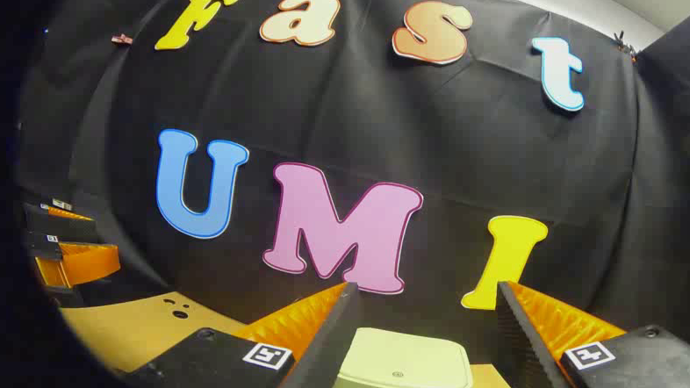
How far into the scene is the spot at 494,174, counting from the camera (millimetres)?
562 mm.

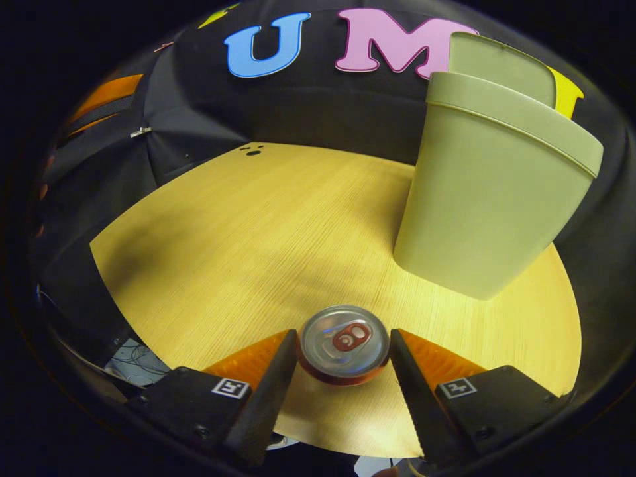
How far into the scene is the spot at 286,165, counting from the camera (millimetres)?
541 mm.

